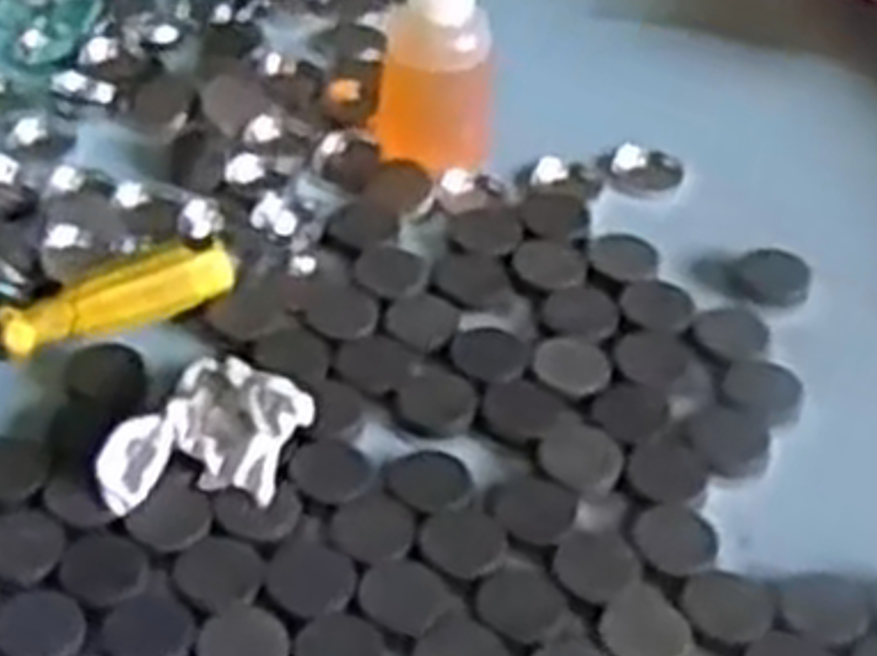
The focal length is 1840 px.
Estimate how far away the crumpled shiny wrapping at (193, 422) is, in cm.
72.0
